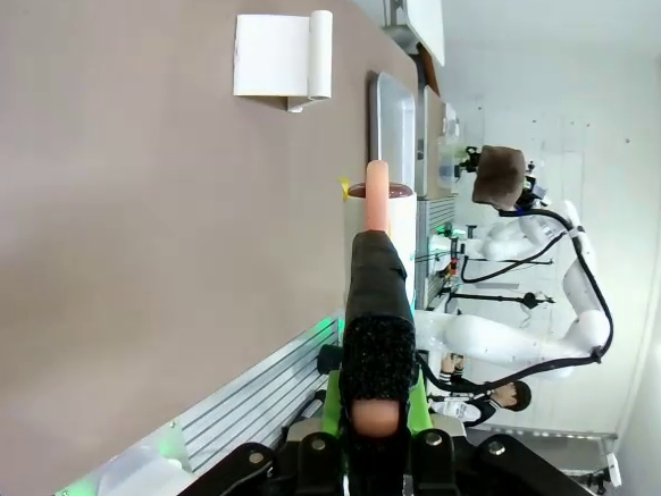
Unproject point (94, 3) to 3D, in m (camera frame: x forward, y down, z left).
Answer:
(0.260, -0.204, 0.196)

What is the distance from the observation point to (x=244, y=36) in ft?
1.409

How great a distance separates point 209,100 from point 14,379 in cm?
32.6

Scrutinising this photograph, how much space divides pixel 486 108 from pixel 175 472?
373.8 cm

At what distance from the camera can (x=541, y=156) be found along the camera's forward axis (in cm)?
328.1

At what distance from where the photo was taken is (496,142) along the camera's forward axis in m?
3.451

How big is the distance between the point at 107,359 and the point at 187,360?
4.21 inches

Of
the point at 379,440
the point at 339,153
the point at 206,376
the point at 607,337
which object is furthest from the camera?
the point at 607,337

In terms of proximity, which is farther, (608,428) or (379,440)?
(608,428)

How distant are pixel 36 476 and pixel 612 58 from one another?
13.817 ft

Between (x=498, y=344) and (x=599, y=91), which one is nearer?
(x=498, y=344)

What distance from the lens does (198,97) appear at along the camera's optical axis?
0.392 m

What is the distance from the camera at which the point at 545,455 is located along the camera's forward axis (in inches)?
123.75

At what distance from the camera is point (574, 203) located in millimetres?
3191

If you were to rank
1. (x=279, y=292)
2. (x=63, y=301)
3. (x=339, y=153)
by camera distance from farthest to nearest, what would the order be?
(x=339, y=153)
(x=279, y=292)
(x=63, y=301)

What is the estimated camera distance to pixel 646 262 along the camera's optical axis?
290.5cm

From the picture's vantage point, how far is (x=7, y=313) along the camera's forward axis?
226mm

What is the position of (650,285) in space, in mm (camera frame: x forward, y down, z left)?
(2902, 312, -2857)

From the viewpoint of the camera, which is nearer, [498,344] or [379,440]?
[379,440]

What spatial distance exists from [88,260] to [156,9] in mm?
238

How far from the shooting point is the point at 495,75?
335.9 centimetres

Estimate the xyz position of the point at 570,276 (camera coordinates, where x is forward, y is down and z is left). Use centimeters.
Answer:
(103.6, 7.7, -68.2)

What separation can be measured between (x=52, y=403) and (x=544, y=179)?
3772 millimetres
